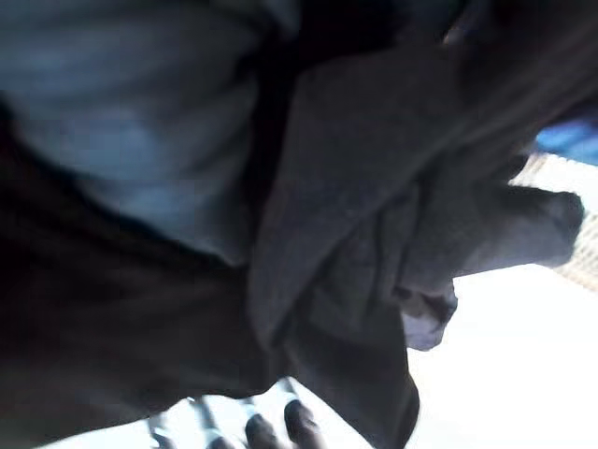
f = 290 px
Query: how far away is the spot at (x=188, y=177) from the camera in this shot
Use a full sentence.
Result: The spot at (x=188, y=177) appears at a camera distance of 62 millimetres.
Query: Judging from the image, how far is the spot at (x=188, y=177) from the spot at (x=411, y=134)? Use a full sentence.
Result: Taking depth into account, the spot at (x=188, y=177) and the spot at (x=411, y=134) are 50 millimetres apart.
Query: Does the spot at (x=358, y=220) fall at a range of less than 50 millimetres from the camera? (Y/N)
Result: N
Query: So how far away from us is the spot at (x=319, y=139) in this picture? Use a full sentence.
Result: The picture puts the spot at (x=319, y=139) at a depth of 70 millimetres.
